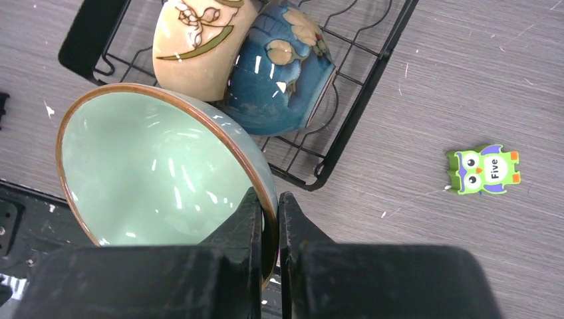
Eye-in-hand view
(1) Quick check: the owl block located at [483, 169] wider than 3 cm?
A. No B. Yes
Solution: B.
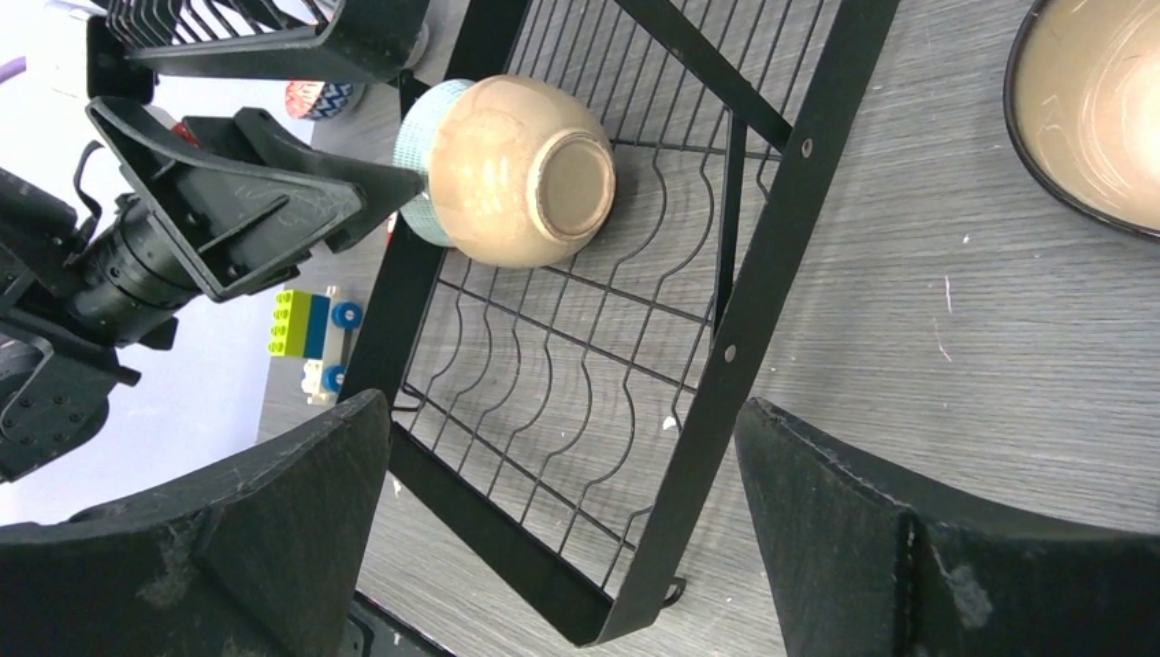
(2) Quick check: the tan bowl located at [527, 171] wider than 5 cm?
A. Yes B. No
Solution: A.
